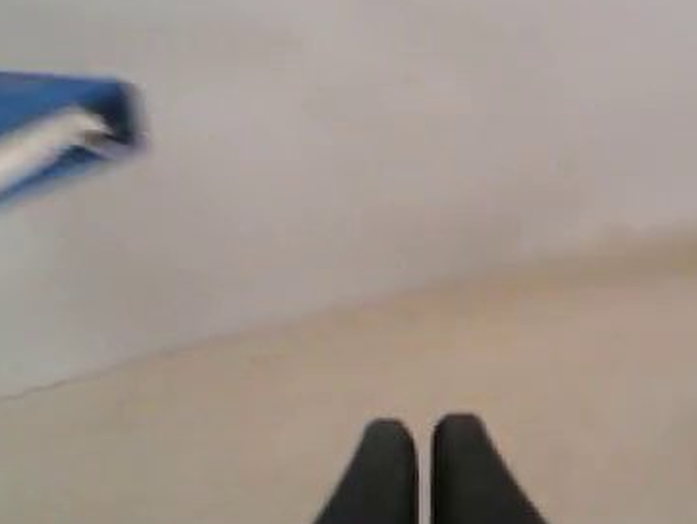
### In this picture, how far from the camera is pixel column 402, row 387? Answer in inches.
about 25.1 in

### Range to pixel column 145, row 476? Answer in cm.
about 72.0 cm

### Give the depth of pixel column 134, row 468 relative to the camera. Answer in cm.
about 74.2 cm

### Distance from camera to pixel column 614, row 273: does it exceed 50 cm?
yes

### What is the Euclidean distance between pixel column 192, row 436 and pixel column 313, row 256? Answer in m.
about 0.165 m

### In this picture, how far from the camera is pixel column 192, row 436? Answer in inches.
about 29.0 in

